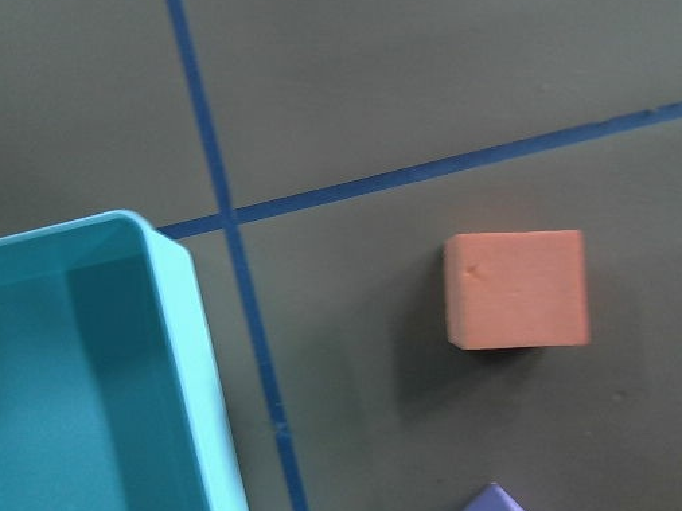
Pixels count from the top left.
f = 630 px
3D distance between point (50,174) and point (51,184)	0.7 centimeters
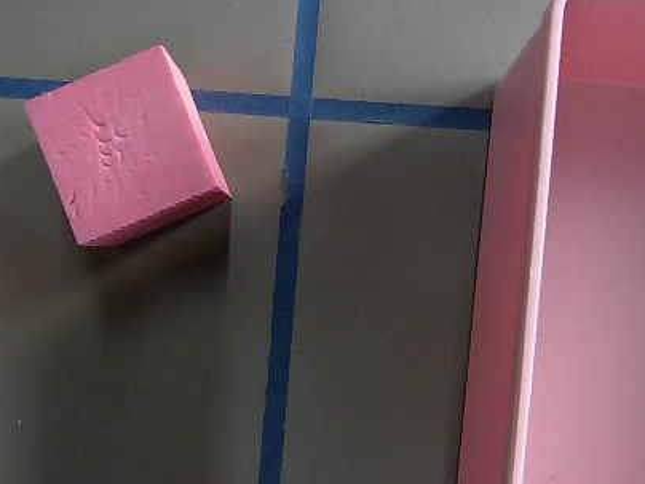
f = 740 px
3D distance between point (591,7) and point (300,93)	13.0 centimeters
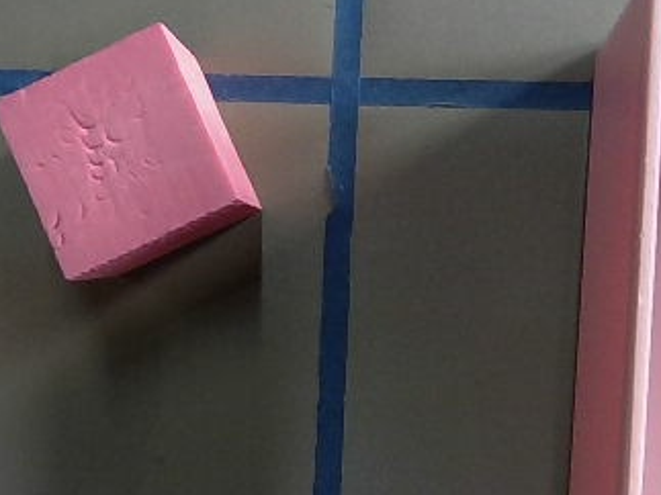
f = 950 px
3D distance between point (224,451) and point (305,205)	9.4 centimeters
